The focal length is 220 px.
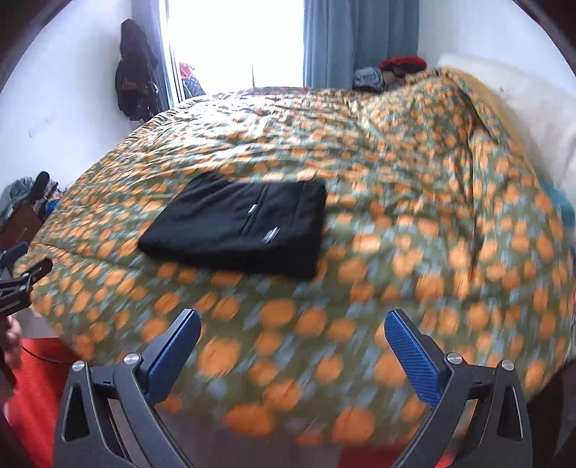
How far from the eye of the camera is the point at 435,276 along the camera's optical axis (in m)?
0.297

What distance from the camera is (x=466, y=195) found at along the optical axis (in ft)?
1.491

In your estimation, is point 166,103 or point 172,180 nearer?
point 172,180

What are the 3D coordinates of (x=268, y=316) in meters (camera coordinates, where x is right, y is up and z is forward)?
(-0.030, -0.090, 0.280)

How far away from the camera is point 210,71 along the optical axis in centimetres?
223.4

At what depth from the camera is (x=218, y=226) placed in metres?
0.347

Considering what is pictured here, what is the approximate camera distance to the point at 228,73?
85.29 inches

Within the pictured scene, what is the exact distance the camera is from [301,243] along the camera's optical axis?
1.016ft

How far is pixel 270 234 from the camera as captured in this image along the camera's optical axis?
0.321 meters

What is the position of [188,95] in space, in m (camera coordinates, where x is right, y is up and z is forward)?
(-1.500, 2.207, 2.394)

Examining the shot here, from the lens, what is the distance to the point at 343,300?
11.65 inches

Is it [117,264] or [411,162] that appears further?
[411,162]

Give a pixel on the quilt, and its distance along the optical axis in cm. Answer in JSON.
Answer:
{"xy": [414, 223], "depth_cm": 39.4}

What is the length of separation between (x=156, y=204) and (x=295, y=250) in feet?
1.308

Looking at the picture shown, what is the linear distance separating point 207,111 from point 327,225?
1116 millimetres

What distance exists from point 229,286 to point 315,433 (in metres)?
0.232

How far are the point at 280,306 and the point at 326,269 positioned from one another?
87mm
